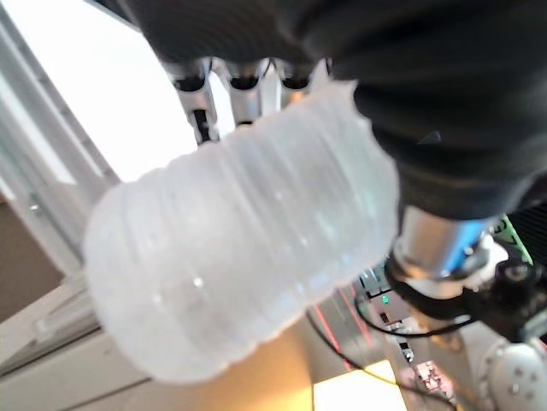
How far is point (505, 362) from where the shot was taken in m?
0.201

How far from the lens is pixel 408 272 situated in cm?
11.5

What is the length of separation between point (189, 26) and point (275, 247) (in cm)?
7.1

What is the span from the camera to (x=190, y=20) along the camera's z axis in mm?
66

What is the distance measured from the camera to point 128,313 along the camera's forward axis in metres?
0.100

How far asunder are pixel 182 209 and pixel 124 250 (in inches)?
1.03

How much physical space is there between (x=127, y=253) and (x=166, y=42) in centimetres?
7.0

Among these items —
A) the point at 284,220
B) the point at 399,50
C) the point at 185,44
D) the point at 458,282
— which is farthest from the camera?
the point at 458,282

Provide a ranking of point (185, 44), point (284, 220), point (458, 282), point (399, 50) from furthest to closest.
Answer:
point (458, 282)
point (284, 220)
point (185, 44)
point (399, 50)

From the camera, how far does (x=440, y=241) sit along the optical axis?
3.43 inches

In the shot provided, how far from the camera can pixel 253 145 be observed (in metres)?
0.101

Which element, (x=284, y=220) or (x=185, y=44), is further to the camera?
(x=284, y=220)

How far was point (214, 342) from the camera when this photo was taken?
0.107 m

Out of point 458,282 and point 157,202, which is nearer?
point 157,202

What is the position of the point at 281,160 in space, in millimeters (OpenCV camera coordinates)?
(1, -22, 99)

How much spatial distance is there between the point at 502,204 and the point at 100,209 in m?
0.132

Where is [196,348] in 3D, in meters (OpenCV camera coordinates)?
(-0.033, 0.051, 0.107)

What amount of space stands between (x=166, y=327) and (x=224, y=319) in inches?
0.86

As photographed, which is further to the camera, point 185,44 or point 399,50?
point 185,44

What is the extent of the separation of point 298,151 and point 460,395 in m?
0.263

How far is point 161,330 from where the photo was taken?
0.103 meters

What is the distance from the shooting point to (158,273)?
0.324 ft

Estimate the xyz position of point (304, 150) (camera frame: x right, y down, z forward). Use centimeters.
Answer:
(1.0, -2.6, 10.0)
